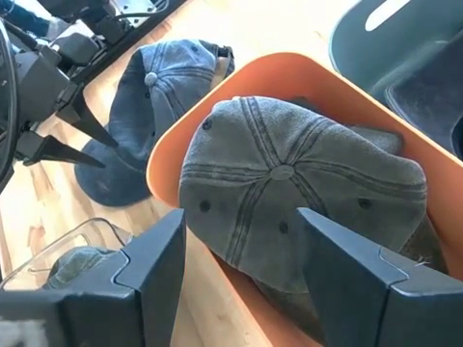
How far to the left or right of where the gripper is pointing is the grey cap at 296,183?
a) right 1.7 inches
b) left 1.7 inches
a
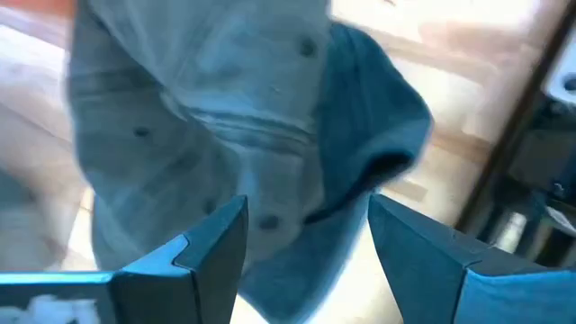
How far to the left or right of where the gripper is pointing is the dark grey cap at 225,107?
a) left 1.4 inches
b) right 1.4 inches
a
